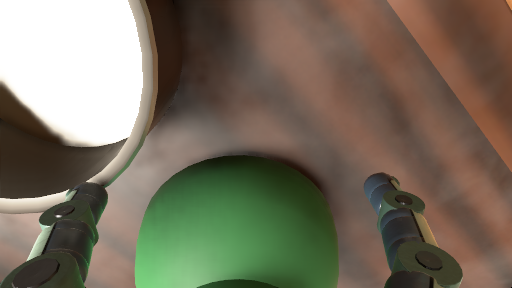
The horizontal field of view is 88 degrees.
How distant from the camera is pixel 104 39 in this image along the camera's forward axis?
0.11 m

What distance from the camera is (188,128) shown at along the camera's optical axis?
5.34 inches

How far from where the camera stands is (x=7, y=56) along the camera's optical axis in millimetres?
116

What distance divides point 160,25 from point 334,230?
0.12 m

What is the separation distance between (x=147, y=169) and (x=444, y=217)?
17.7cm

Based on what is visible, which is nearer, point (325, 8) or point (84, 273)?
point (84, 273)

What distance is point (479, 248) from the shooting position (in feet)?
0.57

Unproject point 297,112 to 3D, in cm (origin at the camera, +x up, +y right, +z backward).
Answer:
(1.6, 2.1, -13.4)

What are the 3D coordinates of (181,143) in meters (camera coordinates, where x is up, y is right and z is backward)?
(0.000, -0.039, -0.139)

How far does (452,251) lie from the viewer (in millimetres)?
175

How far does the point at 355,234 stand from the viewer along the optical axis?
0.17 m

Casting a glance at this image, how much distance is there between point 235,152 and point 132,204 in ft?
0.22

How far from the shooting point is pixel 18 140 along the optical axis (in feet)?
0.40

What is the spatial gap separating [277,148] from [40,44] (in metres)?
0.12

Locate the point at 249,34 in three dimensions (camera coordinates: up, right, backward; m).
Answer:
(0.049, -0.003, -0.119)

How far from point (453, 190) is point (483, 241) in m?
0.05

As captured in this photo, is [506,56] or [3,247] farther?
[3,247]

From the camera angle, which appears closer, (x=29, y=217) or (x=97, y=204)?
(x=97, y=204)

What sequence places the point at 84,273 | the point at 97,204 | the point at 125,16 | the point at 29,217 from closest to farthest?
1. the point at 84,273
2. the point at 97,204
3. the point at 125,16
4. the point at 29,217

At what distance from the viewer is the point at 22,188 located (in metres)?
0.10

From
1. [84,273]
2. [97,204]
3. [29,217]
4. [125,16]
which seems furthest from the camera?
[29,217]

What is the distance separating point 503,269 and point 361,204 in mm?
121

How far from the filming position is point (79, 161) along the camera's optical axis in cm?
11.7
